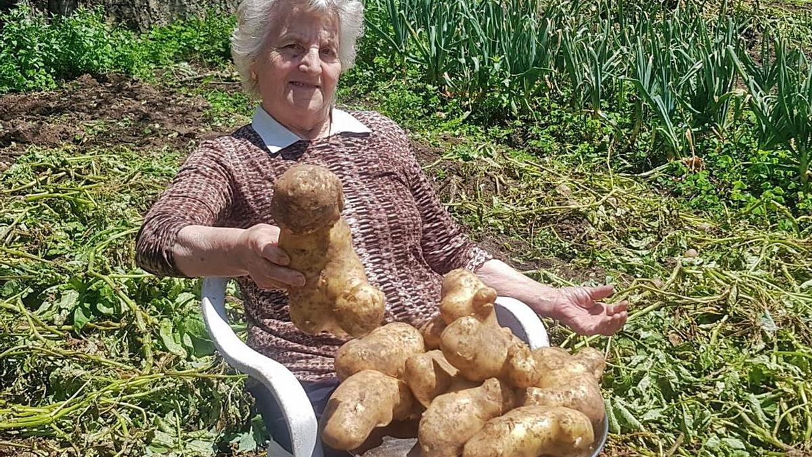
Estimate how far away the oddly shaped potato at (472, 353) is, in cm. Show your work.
Edges: (439, 343), (512, 343)
True size ≈ 11.6 cm
Size in the image = 512 - 439 = 73 px
Focal length ≈ 850 px
Distance from the camera = focal length · true size / size in the image = 850 · 11.6 / 73 = 135.1 cm
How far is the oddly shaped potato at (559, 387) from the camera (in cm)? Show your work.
Edges: (522, 404), (604, 405)
True size ≈ 13.7 cm
Size in the image = √((604 - 522)² + (405 - 404)²) = 82 px
Distance from the camera = focal length · true size / size in the image = 850 · 13.7 / 82 = 142.0 cm
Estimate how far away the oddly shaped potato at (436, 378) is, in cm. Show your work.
Edges: (421, 406), (474, 382)
True size ≈ 9.5 cm
Size in the image = √((474 - 421)² + (406 - 382)²) = 58 px
Distance from the camera = focal length · true size / size in the image = 850 · 9.5 / 58 = 139.2 cm
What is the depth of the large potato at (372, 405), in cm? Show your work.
Edges: (321, 435), (404, 382)
True size ≈ 15.9 cm
Size in the image = √((404 - 321)² + (435 - 382)²) = 98 px
Distance from the camera = focal length · true size / size in the image = 850 · 15.9 / 98 = 137.9 cm
